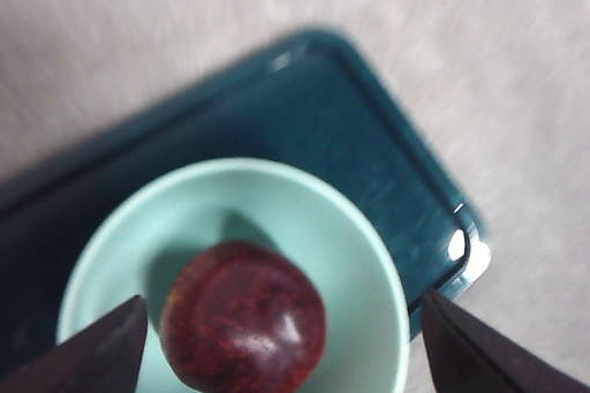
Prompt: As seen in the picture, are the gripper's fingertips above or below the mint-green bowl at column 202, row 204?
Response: below

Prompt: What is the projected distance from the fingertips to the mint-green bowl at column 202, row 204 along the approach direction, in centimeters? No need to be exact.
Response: about 11 centimeters

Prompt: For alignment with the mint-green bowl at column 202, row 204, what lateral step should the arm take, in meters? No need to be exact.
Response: 0.04 meters to the left

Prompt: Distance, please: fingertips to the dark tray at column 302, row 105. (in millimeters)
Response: about 173 millimeters

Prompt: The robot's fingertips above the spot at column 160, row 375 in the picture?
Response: yes

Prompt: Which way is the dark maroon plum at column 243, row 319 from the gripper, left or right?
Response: left

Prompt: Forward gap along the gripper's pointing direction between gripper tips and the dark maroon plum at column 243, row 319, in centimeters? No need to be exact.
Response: about 5 centimeters

